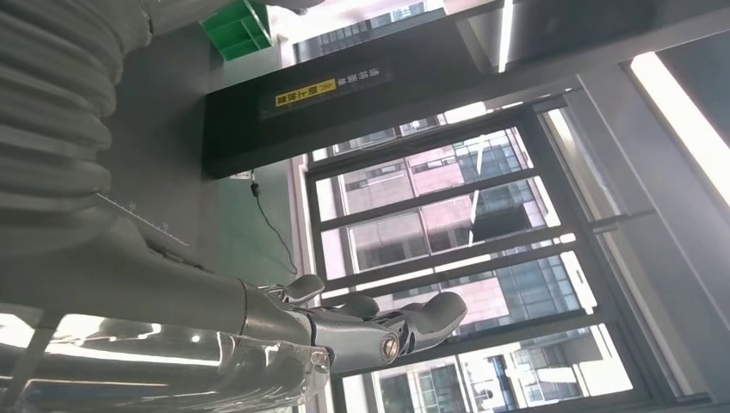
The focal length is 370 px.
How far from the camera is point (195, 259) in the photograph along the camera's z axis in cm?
45.9
